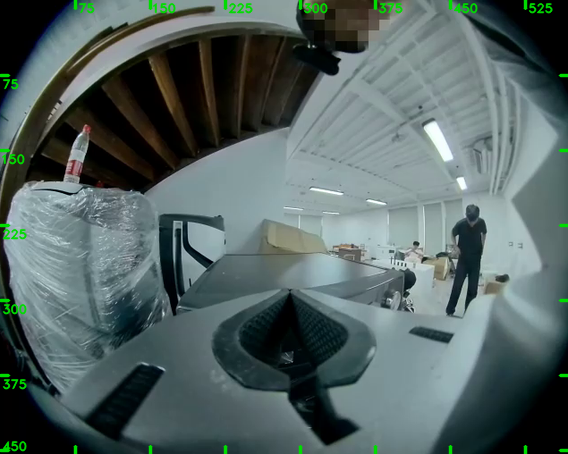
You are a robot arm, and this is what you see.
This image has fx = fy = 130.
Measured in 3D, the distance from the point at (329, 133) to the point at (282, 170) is 108 cm.
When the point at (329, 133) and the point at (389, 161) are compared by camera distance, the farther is the point at (389, 161).
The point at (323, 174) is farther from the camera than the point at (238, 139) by 179 cm.
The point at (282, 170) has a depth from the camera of 167 cm.
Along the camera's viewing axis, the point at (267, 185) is 161 cm out.
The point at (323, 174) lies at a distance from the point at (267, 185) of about 215 cm.
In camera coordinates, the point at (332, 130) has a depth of 176 cm.
